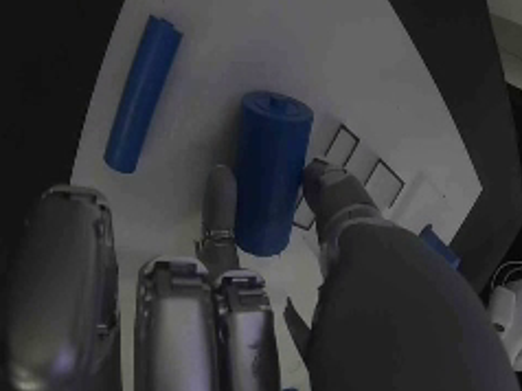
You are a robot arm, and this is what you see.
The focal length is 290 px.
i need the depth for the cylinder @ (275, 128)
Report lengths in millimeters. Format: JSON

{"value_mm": 115}

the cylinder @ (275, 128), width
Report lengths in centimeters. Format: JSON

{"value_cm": 2.8}

